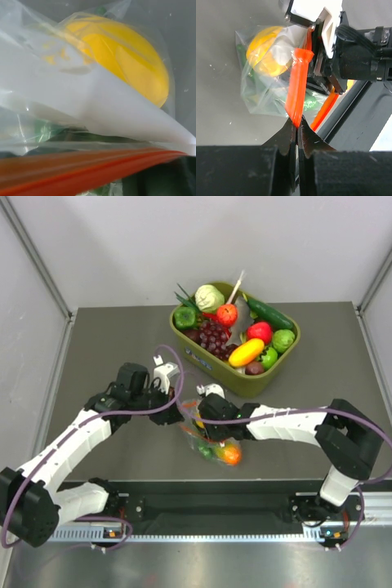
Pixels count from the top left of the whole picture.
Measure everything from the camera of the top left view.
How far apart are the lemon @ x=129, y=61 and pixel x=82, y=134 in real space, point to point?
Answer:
Straight line: 6.1 cm.
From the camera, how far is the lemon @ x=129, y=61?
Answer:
It's 11.4 cm away.
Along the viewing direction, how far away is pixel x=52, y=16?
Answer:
About 14.5 cm from the camera.
